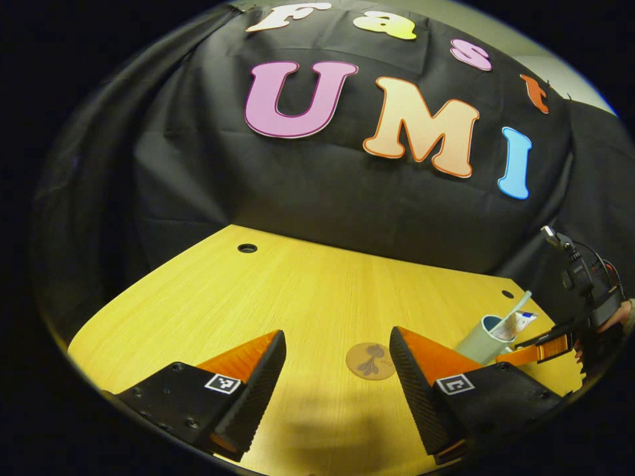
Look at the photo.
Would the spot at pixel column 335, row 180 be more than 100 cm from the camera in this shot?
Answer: no
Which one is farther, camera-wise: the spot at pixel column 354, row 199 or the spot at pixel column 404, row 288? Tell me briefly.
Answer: The spot at pixel column 354, row 199.
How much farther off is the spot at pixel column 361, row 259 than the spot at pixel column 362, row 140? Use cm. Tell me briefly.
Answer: Looks like 9.4 cm.
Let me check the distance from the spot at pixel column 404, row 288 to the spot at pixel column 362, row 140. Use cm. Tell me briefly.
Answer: Approximately 46.2 cm.
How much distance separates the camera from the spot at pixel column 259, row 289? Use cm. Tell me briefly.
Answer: Depth: 40.4 cm.
